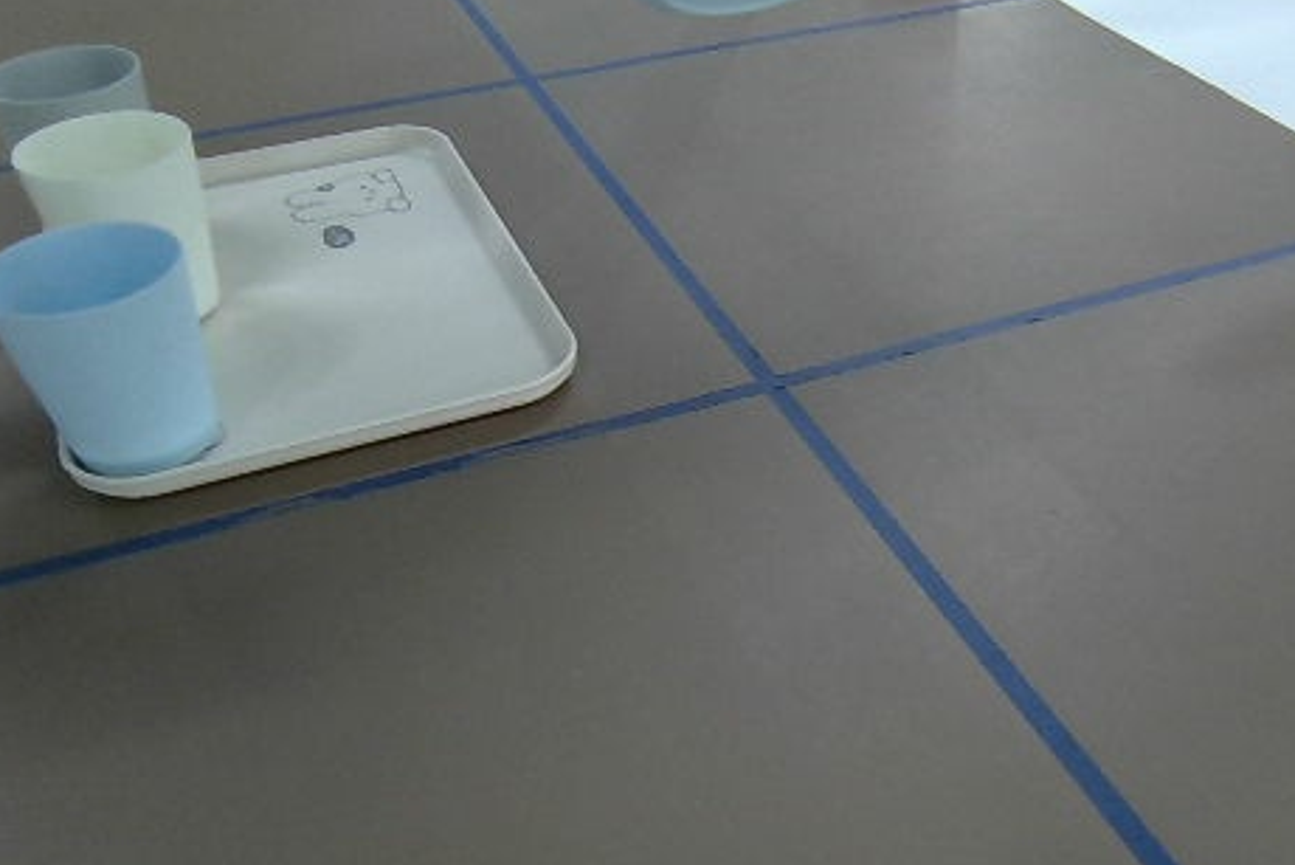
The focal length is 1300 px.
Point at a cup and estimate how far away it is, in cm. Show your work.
Position in the image: (88, 336)
Edge pixels: (68, 230), (123, 474)
Span in the image = sqrt((123 - 68)**2 + (474 - 230)**2) = 250 px
True span ~ 10.0 cm
Distance = focal length * true span / span in the image = 1300 * 10.0 / 250 = 52.0 cm
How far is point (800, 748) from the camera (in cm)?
43.2
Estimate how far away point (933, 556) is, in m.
0.503
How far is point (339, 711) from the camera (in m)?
0.446
